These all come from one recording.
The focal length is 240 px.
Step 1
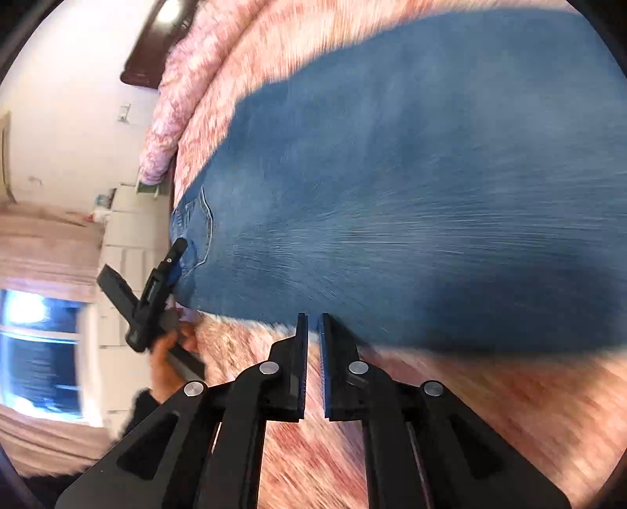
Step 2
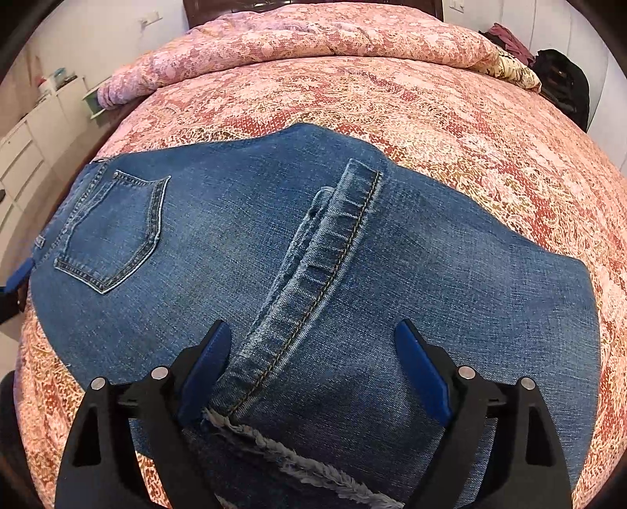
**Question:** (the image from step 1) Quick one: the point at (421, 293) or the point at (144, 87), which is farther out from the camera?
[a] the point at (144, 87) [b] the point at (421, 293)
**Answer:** [a]

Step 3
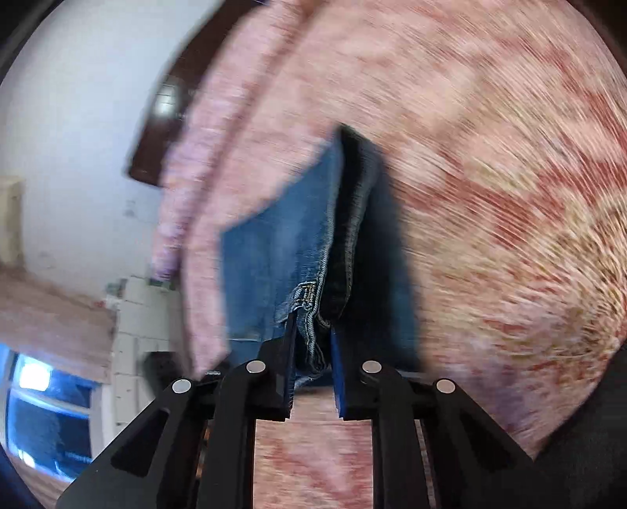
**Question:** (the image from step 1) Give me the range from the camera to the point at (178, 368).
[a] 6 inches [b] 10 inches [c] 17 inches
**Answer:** [b]

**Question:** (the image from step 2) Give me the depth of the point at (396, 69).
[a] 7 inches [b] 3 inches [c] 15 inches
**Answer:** [c]

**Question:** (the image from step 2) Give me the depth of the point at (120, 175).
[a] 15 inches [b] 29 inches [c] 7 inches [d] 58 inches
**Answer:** [c]

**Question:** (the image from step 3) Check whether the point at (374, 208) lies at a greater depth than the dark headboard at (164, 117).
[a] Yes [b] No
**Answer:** [b]

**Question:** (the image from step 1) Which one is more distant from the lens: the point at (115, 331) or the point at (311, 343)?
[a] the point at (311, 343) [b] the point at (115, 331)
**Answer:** [b]

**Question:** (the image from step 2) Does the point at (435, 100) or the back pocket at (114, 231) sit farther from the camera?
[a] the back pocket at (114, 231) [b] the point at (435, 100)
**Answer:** [b]

